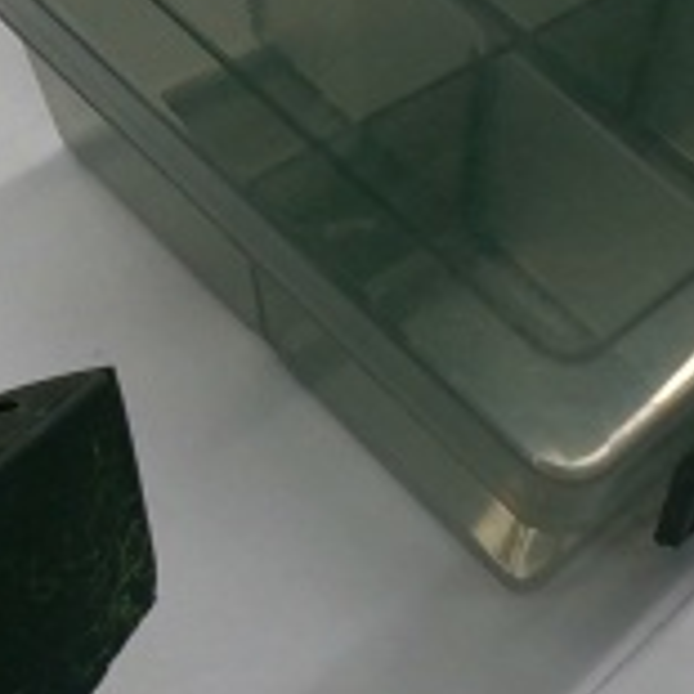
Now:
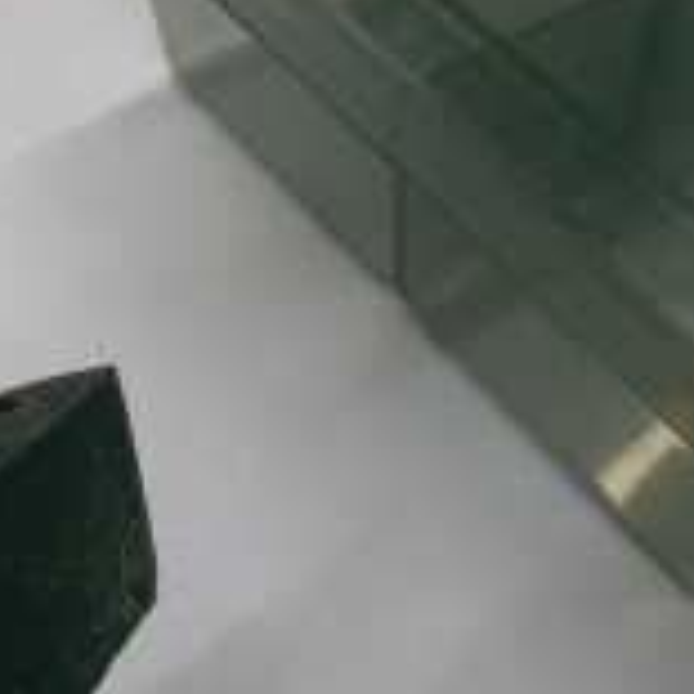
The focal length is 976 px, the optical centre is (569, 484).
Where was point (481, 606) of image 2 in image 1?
[335, 607]
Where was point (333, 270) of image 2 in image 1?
[210, 319]
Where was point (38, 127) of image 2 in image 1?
out of view
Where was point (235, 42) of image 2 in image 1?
[110, 129]
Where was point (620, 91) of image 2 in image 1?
[423, 181]
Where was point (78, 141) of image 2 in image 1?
out of view
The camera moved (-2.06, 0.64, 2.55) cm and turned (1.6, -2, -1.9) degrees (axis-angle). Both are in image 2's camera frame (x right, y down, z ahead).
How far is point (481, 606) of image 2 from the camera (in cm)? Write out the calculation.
Match in image 1: (335, 607)
Lens distortion: small
Corrected for the turn = (335, 607) rotated by (-1.6, 2, 1.9) degrees = (366, 626)
Parallax in x = 366 - 481 = -115 px
Pixels from centre = 366 - 569 = -203 px
Depth = (focal length * move right - pixels from centre * move ahead) / parallax = (976 * (-2.06) - (-203) * 2.55) / (-115) = (-2010.56 - (-517.65)) / (-115) = -1492.91 / (-115) = 13.0 cm
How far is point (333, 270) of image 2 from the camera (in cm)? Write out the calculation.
Match in image 1: (210, 319)
Lens distortion: small
Corrected for the turn = (210, 319) rotated by (-1.6, 2, 1.9) degrees = (255, 338)
Parallax in x = 255 - 333 = -78 px
Pixels from centre = 255 - 569 = -314 px
Depth = (focal length * move right - pixels from centre * move ahead) / parallax = (976 * (-2.06) - (-314) * 2.55) / (-78) = (-2010.56 - (-800.7)) / (-78) = -1209.86 / (-78) = 15.5 cm
